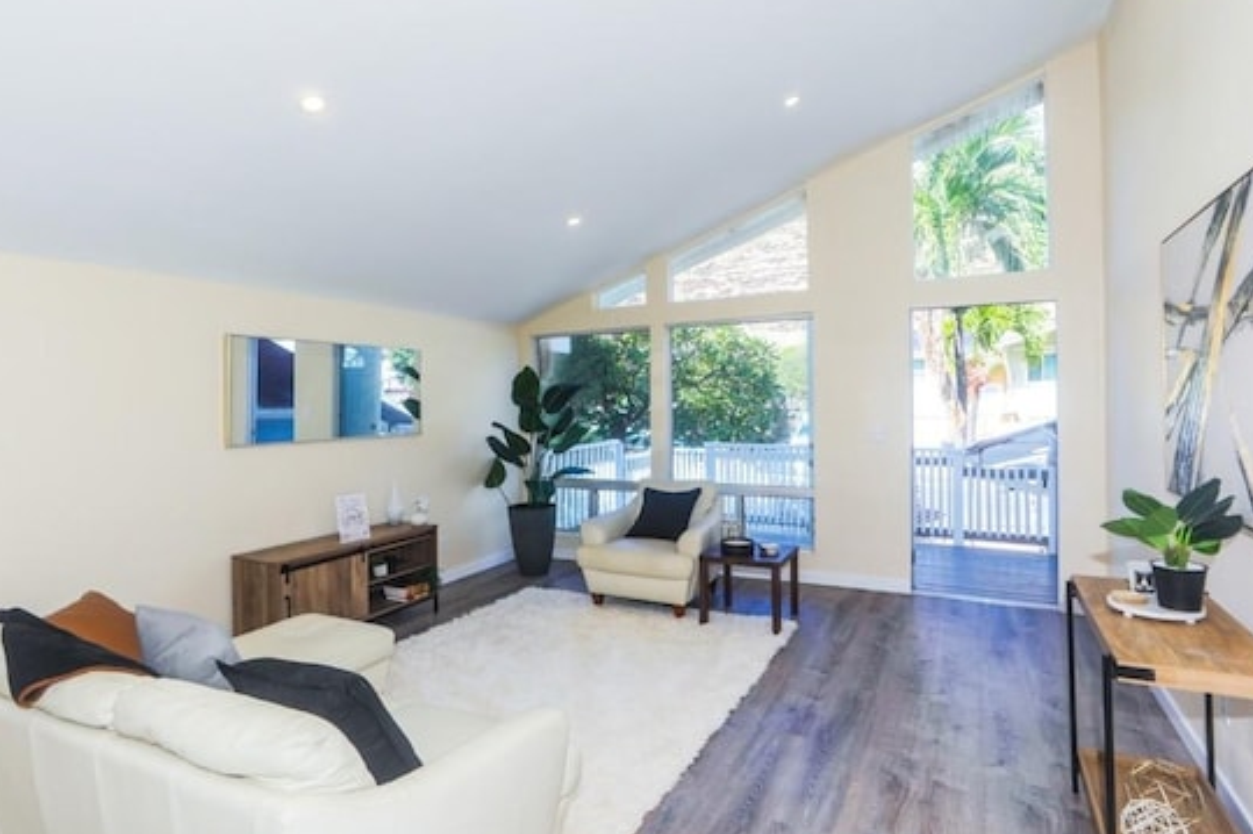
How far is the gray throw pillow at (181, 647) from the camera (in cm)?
206.2
